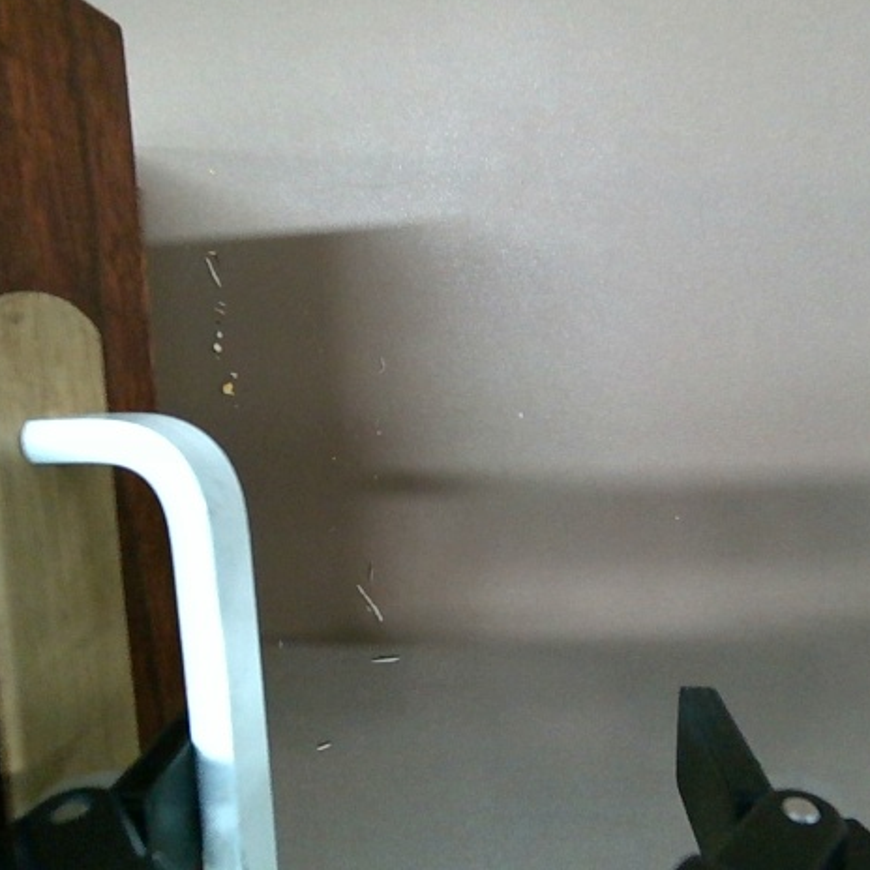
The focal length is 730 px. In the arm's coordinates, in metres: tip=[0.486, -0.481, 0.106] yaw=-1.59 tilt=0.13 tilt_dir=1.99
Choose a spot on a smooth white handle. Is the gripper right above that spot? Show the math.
Smooth white handle: pixel (171, 452)
Where the gripper would land: (521, 548)
Error right in the picture: about -0.039 m
Error up in the picture: about 0.065 m
Picture right, in the arm's axes = (cos(yaw), sin(yaw)) = (cos(-1.59), sin(-1.59)) = (-0.019, -1.000)
Picture up, in the arm's axes = (-sin(yaw), cos(yaw)) = (1.000, -0.019)
Move = error right * picture right + error up * picture up = -0.039 * (-0.019, -1.000) + 0.065 * (1.000, -0.019) = (0.066, 0.038) m
Goal = tip + move = (0.486, -0.481) + (0.066, 0.038) = (0.552, -0.443) m
Distance to move = sqrt(0.066^2 + 0.038^2) = 0.076 m
Lined up (within 0.02 m)? 0.076 >= 0.02, so no
